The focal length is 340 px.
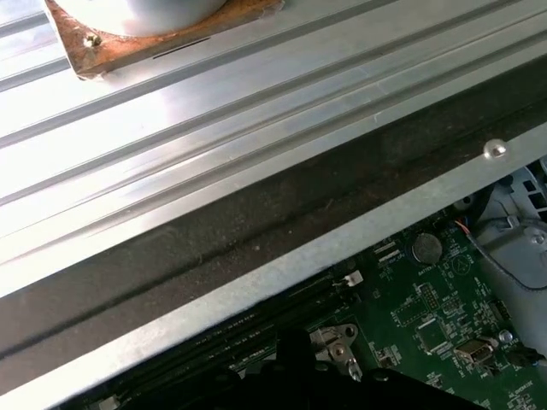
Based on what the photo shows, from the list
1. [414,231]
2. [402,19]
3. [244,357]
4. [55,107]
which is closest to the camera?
[244,357]

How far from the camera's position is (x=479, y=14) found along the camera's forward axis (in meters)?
0.284

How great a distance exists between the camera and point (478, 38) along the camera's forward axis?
27.8 cm

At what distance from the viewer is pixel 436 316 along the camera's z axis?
20.7 cm

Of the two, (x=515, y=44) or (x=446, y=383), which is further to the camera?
(x=515, y=44)

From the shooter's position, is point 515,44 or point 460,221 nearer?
point 460,221

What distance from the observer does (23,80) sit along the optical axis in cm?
23.5

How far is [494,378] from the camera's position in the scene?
8.00 inches

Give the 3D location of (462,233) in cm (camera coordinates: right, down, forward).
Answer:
(12.4, 1.6, 22.1)

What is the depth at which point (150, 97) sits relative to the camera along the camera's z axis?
0.241 meters

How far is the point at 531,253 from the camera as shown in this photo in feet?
0.773

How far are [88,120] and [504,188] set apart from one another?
0.304m

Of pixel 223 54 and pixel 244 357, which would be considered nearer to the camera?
pixel 244 357

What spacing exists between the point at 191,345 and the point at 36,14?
262 mm

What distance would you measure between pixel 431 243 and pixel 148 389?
18.6 cm

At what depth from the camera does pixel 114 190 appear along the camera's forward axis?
0.747ft

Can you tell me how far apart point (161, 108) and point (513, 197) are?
26.4cm

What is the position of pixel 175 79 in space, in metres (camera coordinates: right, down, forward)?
(-0.072, -0.095, 0.245)

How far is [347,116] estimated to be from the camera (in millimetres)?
253

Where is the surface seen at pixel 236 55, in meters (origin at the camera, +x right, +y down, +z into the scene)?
(-0.028, -0.116, 0.254)

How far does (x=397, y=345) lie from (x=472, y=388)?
5.2cm

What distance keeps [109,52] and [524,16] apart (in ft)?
1.107

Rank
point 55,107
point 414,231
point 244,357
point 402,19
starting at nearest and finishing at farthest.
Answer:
point 244,357, point 414,231, point 55,107, point 402,19
